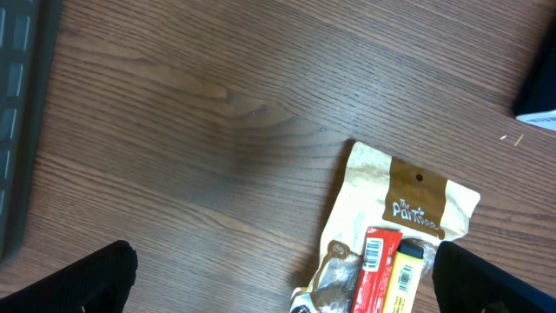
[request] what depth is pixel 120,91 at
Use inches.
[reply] approx. 10.7 inches
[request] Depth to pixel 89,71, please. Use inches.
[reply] approx. 10.6 inches
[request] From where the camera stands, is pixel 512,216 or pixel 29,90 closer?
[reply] pixel 29,90
